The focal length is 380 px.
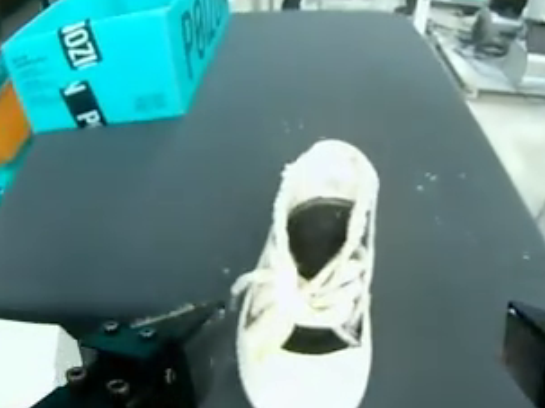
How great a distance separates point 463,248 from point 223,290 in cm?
23.2

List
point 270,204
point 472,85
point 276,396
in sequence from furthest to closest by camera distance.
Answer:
point 472,85, point 270,204, point 276,396

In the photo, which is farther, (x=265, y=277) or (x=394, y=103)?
(x=394, y=103)

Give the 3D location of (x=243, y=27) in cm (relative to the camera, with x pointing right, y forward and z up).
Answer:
(-7.3, 72.4, 35.6)

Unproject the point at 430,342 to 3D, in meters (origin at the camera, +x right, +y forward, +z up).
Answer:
(0.125, 0.280, -0.117)

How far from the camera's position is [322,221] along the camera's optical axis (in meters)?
0.278

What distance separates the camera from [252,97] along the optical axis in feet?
1.756

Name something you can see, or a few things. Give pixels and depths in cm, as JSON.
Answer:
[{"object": "sneaker", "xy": [304, 311], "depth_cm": 23.6}]

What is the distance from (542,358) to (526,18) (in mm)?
2252

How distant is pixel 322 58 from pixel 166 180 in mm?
358

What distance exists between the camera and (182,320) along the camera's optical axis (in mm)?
95

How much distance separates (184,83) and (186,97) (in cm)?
2.3

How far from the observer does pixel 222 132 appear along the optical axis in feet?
1.584

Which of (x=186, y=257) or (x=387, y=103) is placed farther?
(x=387, y=103)

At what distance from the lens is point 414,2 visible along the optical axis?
1.366m

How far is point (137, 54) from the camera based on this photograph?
435mm

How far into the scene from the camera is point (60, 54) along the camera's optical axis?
0.423 metres

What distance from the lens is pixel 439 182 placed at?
0.403 metres
